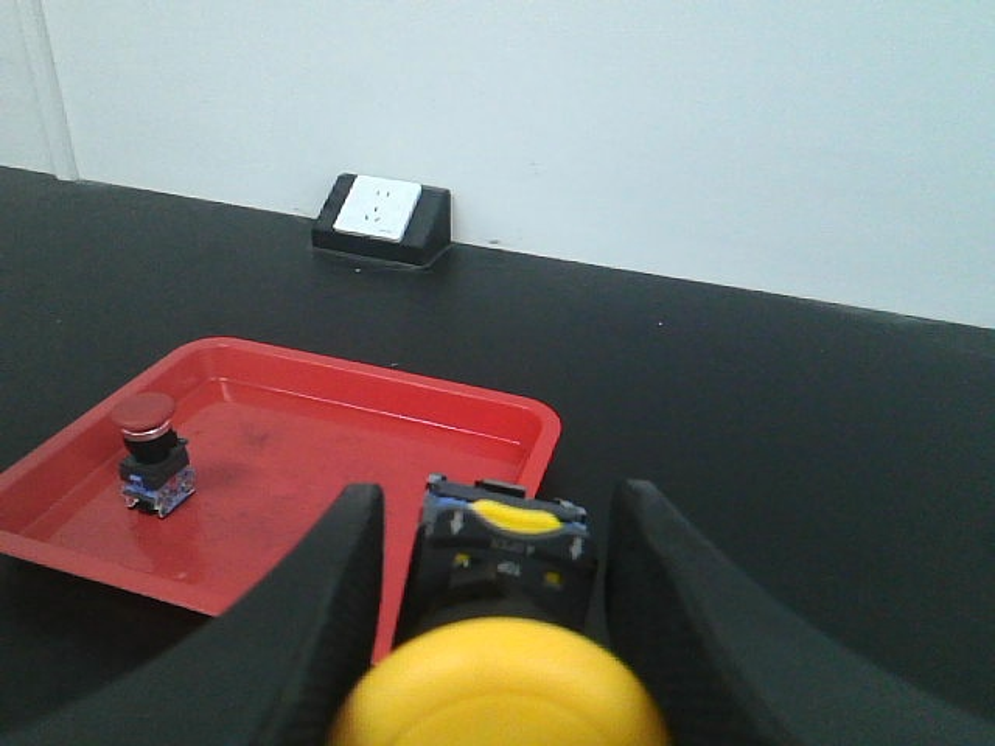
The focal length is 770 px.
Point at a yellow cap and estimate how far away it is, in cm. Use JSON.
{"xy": [492, 679], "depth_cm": 8.2}
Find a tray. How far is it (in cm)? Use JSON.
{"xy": [285, 426], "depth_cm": 61.1}
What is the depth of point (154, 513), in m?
0.52
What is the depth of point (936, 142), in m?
0.77
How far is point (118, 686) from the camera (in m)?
0.07
